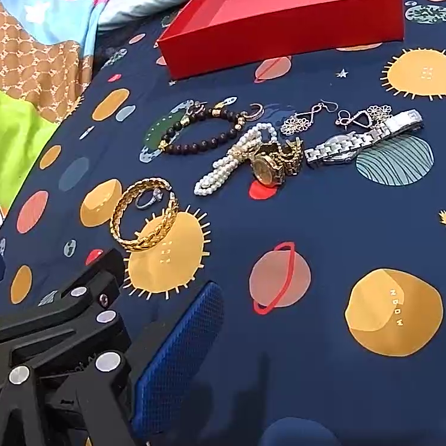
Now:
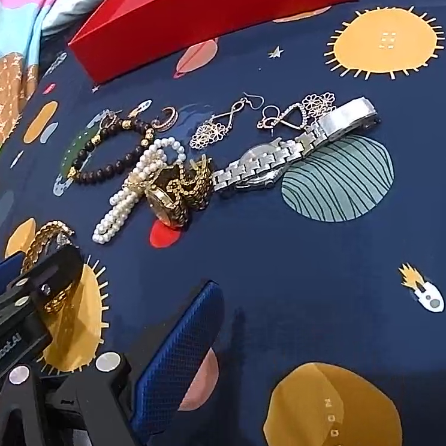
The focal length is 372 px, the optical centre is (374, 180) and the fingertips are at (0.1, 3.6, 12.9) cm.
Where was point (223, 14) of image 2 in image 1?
[294, 39]
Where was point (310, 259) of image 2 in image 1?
[378, 206]
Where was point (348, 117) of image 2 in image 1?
[402, 122]
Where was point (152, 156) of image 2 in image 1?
[253, 135]
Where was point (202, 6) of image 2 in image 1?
[277, 30]
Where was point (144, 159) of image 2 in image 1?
[246, 136]
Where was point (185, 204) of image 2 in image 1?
[284, 168]
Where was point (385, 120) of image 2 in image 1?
[427, 126]
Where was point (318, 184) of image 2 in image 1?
[382, 162]
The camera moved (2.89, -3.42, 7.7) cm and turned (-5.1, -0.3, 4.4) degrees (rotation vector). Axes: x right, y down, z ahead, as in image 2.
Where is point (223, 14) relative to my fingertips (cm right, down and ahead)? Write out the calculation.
Same point in image 1: (294, 39)
Lens distortion: too large to triangulate
Estimated depth ≈ 23.2 cm
Right of the camera ≈ -10.8 cm
Down from the camera ≈ -11.9 cm
From the fingertips = (right, down, depth) − fingertips = (-10.8, -11.9, 23.2) − (0.1, 3.6, 12.9) = (-10.9, -15.5, 10.3) cm
Between the fingers? no
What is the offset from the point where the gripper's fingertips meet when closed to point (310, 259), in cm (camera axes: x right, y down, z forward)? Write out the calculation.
Same point in image 1: (378, 206)
Lens distortion: small
Corrected for the turn = (378, 206) rotated by (5.1, 0.3, -4.4) degrees = (381, 172)
Disparity in y = 172 − 259 = -87 px
Pixels from centre = 172 − 180 = -8 px
Depth = (focal length × move down − pixels from centre × move ahead) ÷ disparity = (372 × (-3.42) − (-8) × 7.7) ÷ (-87) = (-1272.24 − (-61.6)) ÷ (-87) = -1210.64 ÷ (-87) = 13.9 cm
Right of the camera = (x − centre x) × depth ÷ focal length = (310 − 374) × 13.9 ÷ 372 = -2.4 cm
Down from the camera = (y − centre y) × depth ÷ focal length = (259 − 180) × 13.9 ÷ 372 = 3.0 cm
From the fingertips = (right, down, depth) − fingertips = (-2.4, 3.0, 13.9) − (0.1, 3.6, 12.9) = (-2.5, -0.6, 1.0) cm
Between the fingers? maybe
